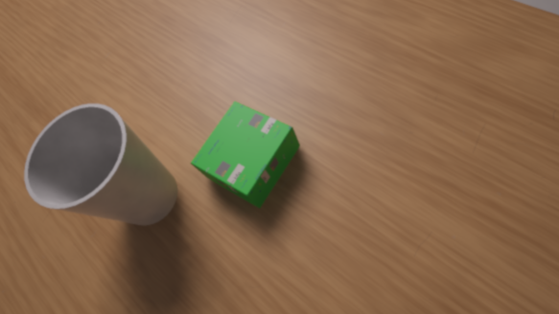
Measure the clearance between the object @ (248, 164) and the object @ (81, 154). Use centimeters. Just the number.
2.7
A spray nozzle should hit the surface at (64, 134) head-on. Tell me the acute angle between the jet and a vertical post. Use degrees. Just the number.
82
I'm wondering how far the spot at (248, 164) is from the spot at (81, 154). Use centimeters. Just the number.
14.8
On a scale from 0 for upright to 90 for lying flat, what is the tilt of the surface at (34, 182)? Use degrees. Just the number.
8
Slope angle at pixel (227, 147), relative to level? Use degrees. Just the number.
0
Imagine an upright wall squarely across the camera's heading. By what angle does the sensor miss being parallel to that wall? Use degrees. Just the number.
61
